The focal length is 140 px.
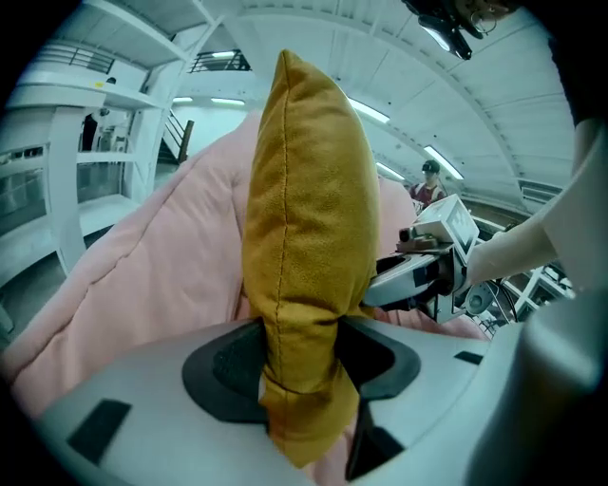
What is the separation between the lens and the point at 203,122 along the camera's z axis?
3.443m

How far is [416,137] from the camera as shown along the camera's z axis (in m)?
2.517

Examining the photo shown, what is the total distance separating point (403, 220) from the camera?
446mm

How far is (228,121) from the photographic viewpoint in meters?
3.639
